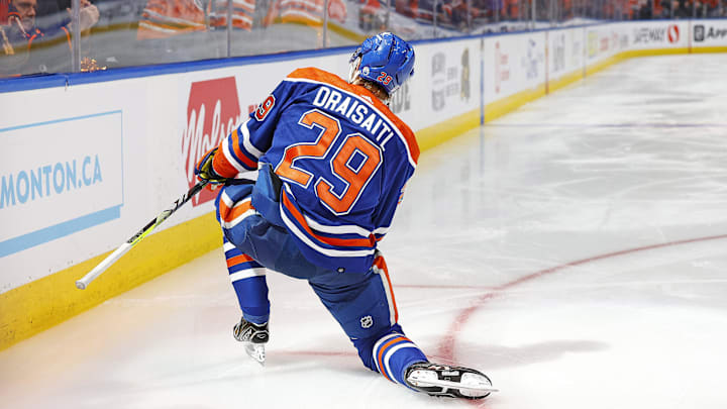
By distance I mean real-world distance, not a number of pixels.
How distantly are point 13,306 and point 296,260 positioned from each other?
1506 mm

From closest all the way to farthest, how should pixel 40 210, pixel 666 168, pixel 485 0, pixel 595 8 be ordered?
pixel 40 210 < pixel 666 168 < pixel 485 0 < pixel 595 8

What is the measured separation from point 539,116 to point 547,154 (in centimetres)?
591

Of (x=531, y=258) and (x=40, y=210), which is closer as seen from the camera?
(x=40, y=210)

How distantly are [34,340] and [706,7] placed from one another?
42.0m

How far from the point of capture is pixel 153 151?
8320 millimetres

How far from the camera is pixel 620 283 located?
791 centimetres

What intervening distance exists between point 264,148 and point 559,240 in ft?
14.1

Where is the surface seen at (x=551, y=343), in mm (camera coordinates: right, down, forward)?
(618, 458, 6332)

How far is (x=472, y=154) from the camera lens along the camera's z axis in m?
15.8

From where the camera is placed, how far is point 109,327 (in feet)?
22.2

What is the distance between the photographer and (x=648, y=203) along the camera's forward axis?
1135 centimetres

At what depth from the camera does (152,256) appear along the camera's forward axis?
26.9ft

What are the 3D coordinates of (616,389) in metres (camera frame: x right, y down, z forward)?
(0.72, 0.52, 5.46)

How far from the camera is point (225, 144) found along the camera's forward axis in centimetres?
545

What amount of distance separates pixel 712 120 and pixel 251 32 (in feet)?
32.6

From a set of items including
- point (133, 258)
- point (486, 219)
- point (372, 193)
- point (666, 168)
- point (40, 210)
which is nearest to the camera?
point (372, 193)

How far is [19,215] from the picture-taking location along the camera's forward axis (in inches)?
252

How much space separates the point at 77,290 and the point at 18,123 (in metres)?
0.88

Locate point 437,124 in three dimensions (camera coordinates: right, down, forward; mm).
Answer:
(663, -712, 17219)

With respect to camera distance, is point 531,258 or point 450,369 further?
point 531,258

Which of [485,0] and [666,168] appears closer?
[666,168]

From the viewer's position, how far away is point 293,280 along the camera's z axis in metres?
8.05
